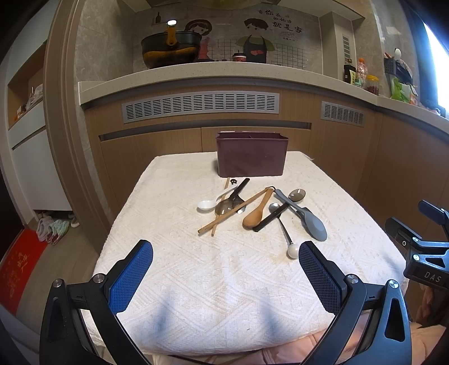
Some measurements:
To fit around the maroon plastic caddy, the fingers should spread 0.18 meters.
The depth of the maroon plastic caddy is 0.42 meters.
